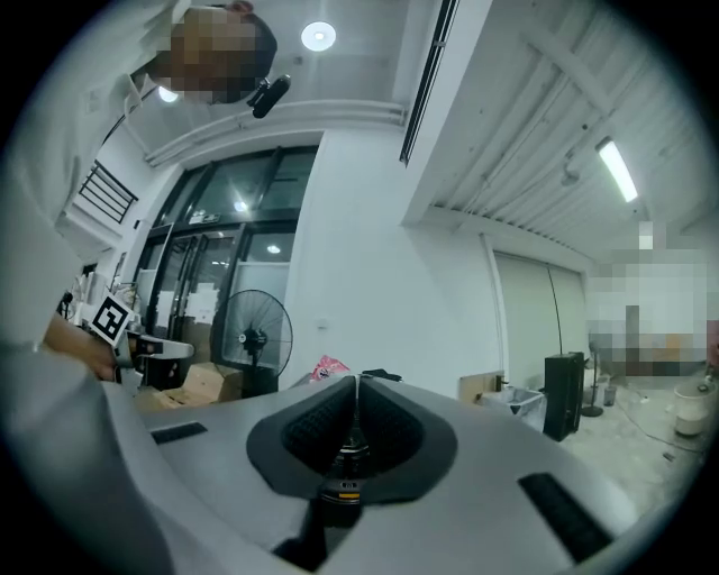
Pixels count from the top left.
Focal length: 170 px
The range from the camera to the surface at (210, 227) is 77 in.
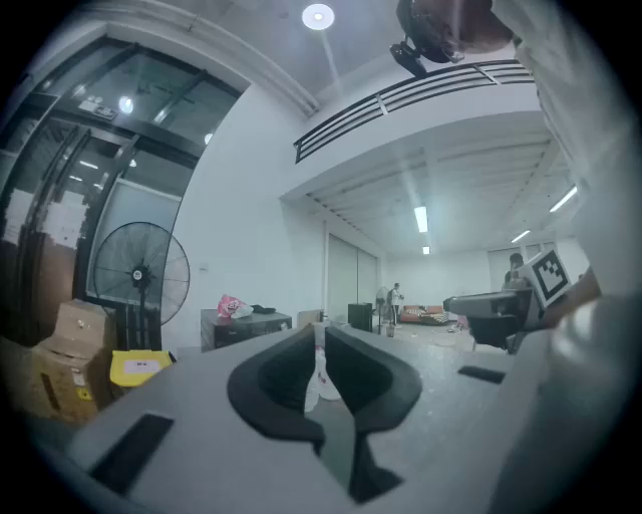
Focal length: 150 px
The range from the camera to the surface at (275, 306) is 76 in.
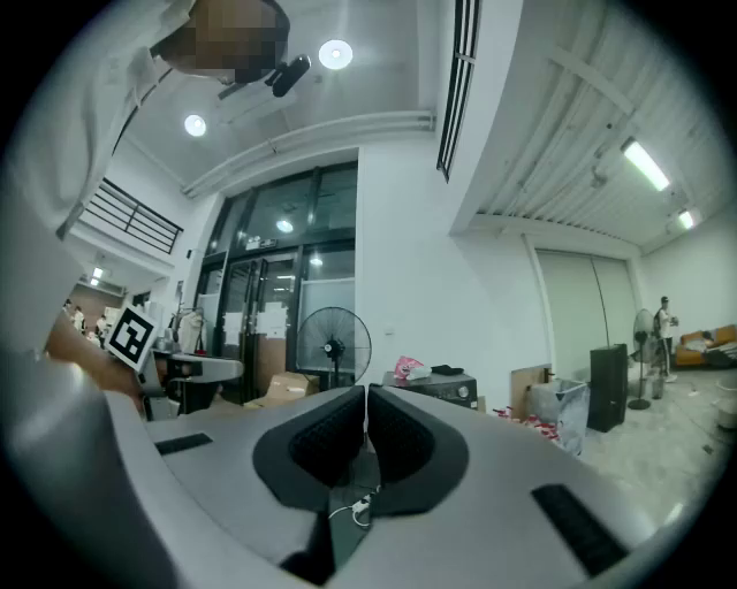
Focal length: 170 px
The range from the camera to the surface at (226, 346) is 92 in.
